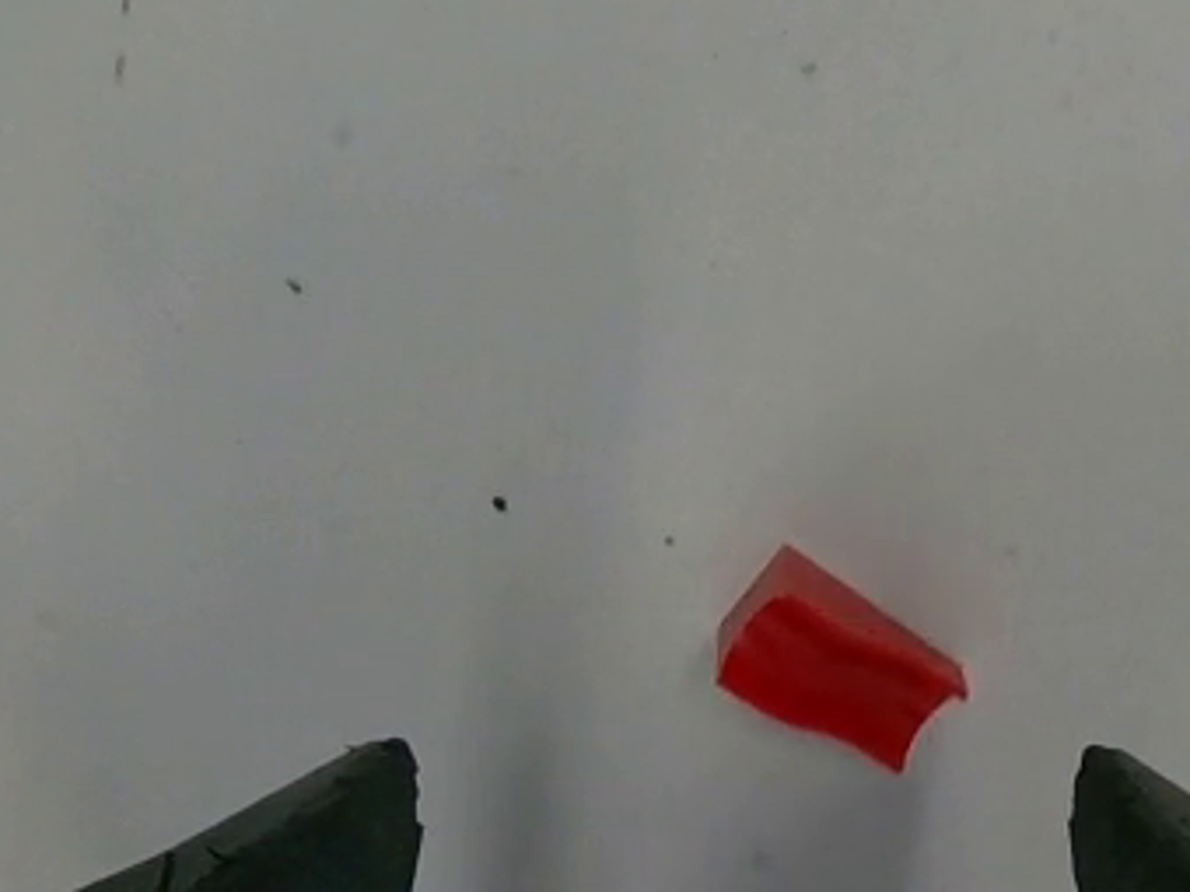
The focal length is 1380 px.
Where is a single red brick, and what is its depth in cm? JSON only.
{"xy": [838, 659], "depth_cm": 18.0}
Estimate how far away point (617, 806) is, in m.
0.203
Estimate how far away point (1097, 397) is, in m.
0.180
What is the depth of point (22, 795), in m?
0.203
